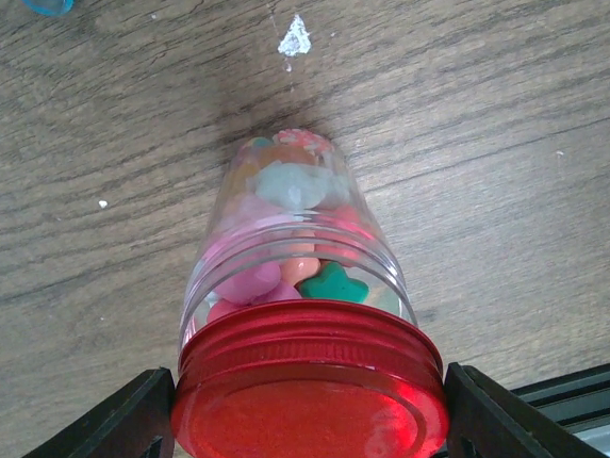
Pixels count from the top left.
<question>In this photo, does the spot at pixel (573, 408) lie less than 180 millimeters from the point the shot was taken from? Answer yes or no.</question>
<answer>no</answer>
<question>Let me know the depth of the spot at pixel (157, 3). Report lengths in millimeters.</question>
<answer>174 millimeters</answer>
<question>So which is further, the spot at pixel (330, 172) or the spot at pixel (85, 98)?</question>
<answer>the spot at pixel (85, 98)</answer>
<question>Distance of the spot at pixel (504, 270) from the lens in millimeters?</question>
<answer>242 millimeters</answer>
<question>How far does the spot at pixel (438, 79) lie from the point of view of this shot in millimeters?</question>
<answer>193 millimeters</answer>
